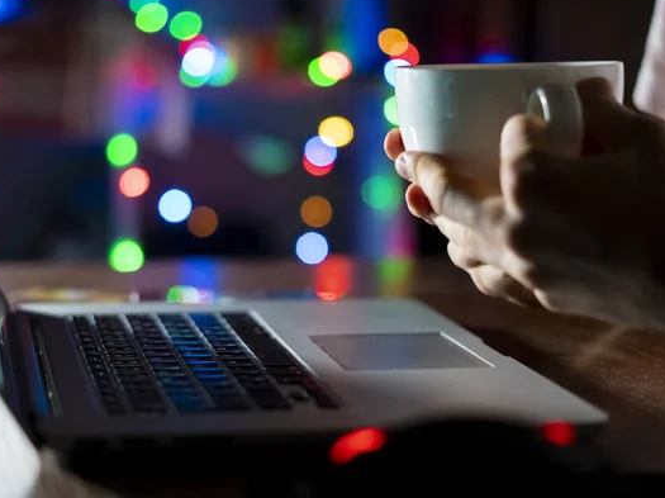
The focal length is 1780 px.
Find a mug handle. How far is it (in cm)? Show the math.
Position in the image: (559, 117)
Endpoints: (546, 85), (576, 156)
Size in pixels = √((576 − 546)² + (156 − 85)²) = 77 px
Real size ≈ 3.5 cm
Distance = focal length × real size ÷ size in pixels = 1780 × 3.5 ÷ 77 = 80.9 cm
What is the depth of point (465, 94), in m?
0.861
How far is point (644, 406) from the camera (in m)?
0.910
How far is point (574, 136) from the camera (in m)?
0.814
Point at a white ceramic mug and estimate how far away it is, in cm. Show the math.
Position in the image: (489, 104)
Endpoints: (398, 119), (623, 89)
Size in pixels = √((623 − 398)² + (119 − 89)²) = 227 px
Real size ≈ 11.0 cm
Distance = focal length × real size ÷ size in pixels = 1780 × 11.0 ÷ 227 = 86.3 cm
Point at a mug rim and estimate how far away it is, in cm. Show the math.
Position in the image: (506, 65)
Endpoints: (397, 67), (622, 62)
Size in pixels = √((622 − 397)² + (67 − 62)²) = 225 px
Real size ≈ 10.9 cm
Distance = focal length × real size ÷ size in pixels = 1780 × 10.9 ÷ 225 = 86.2 cm
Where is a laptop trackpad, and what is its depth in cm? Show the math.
Position in the image: (397, 351)
Endpoints: (316, 344), (489, 365)
Size in pixels = √((489 − 316)² + (365 − 344)²) = 174 px
Real size ≈ 9.9 cm
Distance = focal length × real size ÷ size in pixels = 1780 × 9.9 ÷ 174 = 101.3 cm
